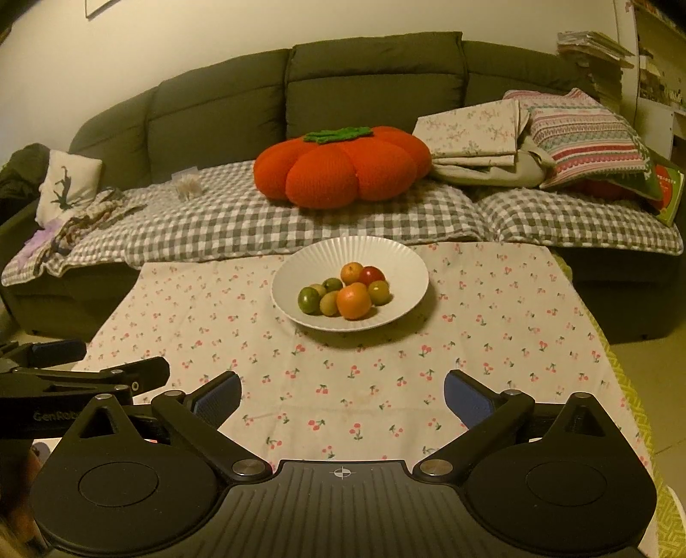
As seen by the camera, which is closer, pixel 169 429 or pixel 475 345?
pixel 169 429

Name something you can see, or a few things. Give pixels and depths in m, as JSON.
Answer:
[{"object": "large orange fruit", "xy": [354, 301], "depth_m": 0.369}, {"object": "orange pumpkin-shaped cushion", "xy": [343, 170], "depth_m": 0.507}, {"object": "white ribbed plate", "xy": [403, 266], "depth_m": 0.448}, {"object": "dark sofa", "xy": [373, 65], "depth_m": 0.812}, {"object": "grey checked blanket", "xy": [266, 223], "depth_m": 0.564}, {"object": "cherry-print tablecloth", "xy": [386, 365], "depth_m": 0.349}]

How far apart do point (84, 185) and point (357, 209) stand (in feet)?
3.899

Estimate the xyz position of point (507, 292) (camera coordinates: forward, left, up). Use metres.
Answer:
(0.418, -0.235, 0.006)

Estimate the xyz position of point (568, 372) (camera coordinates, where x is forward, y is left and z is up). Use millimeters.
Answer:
(296, -260, -87)

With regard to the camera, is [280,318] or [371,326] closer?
[371,326]

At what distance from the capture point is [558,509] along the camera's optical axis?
3.8 cm

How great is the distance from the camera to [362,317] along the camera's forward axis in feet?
1.269

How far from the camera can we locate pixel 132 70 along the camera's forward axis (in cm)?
95.3

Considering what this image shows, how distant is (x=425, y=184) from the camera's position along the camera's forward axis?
0.642 m

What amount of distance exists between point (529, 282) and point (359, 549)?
479 millimetres

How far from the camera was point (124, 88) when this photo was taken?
99.8cm

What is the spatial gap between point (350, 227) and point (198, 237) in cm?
29.6

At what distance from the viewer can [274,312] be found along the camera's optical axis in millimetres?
439

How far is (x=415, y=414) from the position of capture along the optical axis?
0.969 feet

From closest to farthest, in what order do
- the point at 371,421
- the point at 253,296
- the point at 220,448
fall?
the point at 220,448
the point at 371,421
the point at 253,296

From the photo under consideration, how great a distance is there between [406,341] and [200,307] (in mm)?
319

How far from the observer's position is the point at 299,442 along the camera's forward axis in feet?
0.937
